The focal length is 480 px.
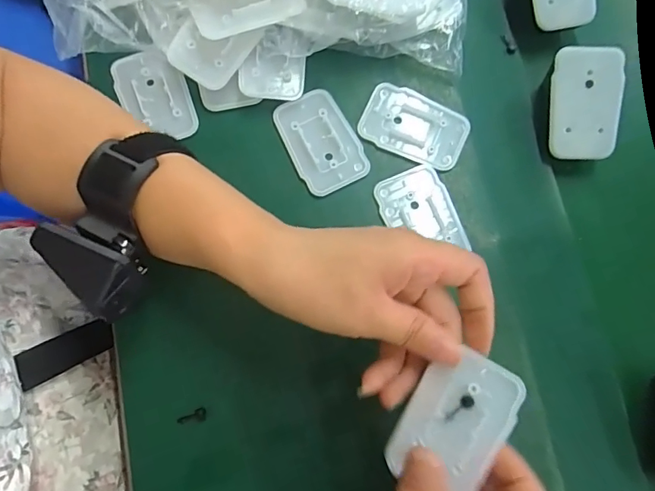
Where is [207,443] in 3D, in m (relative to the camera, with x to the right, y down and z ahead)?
(-0.072, 0.120, 0.287)

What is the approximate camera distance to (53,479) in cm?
28.5

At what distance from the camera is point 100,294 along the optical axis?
0.753 feet

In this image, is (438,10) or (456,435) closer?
(456,435)

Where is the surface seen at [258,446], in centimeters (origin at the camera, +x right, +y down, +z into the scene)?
(-4.2, 12.2, 28.9)

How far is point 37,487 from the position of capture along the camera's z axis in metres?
0.278

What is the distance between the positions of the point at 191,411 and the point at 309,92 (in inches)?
8.57

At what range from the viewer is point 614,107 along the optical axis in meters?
0.300

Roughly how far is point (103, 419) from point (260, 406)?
116 mm

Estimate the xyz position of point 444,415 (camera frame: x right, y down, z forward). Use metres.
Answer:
(0.056, 0.082, 0.229)

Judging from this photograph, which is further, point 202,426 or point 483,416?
point 202,426

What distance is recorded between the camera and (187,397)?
11.16 inches

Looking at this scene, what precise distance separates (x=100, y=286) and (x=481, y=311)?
0.186 meters

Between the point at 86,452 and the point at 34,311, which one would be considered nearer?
the point at 86,452

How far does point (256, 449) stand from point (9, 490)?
0.125 metres

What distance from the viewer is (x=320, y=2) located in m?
0.302

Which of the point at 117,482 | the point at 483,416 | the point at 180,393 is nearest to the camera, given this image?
the point at 483,416

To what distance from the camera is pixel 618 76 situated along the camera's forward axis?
0.296 meters

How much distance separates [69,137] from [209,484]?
0.213m

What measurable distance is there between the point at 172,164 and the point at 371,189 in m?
0.129

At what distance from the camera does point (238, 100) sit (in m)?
0.317

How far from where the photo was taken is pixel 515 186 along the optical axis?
1.058ft

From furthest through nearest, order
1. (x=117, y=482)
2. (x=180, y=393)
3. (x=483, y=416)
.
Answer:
1. (x=117, y=482)
2. (x=180, y=393)
3. (x=483, y=416)
